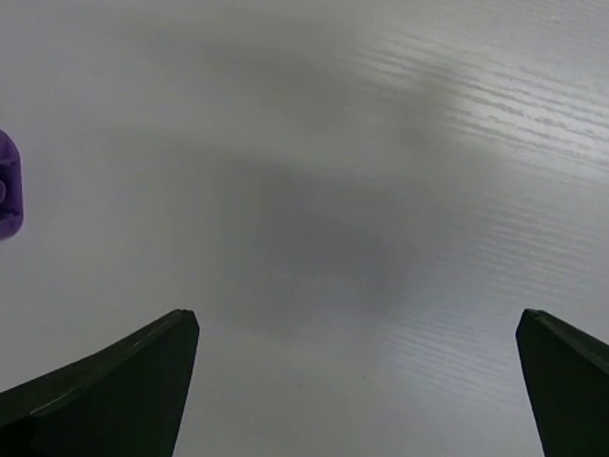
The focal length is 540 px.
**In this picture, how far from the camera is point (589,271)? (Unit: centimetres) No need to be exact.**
25 cm.

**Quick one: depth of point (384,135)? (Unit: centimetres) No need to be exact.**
26 cm.

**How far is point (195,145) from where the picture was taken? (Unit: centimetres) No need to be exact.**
28 cm.

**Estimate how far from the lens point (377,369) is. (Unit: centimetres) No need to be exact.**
28 cm.

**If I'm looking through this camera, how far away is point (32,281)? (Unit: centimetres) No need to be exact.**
31 cm.

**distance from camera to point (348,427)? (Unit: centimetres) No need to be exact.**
29 cm.

